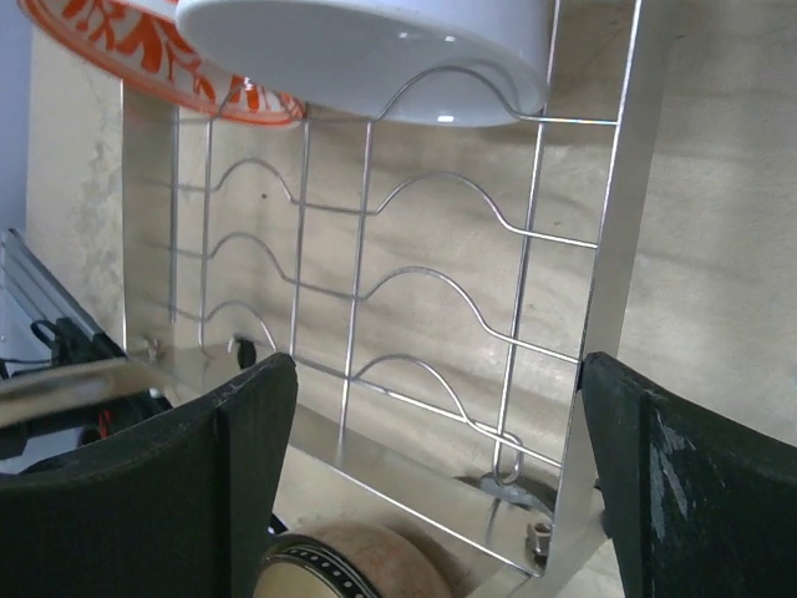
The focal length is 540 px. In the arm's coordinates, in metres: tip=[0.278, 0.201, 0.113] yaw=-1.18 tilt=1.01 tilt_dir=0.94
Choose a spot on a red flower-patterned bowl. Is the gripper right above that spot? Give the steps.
Red flower-patterned bowl: at (120, 31)
Going straight down, the gripper lands at: (592, 328)
Gap right in the picture ≈ -0.186 m
Gap up in the picture ≈ 0.134 m
Picture right, in the arm's axes = (cos(yaw), sin(yaw)) = (cos(-1.18), sin(-1.18)) = (0.381, -0.925)
Picture up, in the arm's axes = (-sin(yaw), cos(yaw)) = (0.925, 0.381)
Move = gap right × picture right + gap up × picture up = -0.186 × (0.381, -0.925) + 0.134 × (0.925, 0.381) = (0.053, 0.223) m
Target = tip + move = (0.278, 0.201) + (0.053, 0.223) = (0.331, 0.424) m
Distance to move = √(0.053² + 0.223²) = 0.229 m
Lined up (within 0.02 m)? 0.229 ≥ 0.02, so no
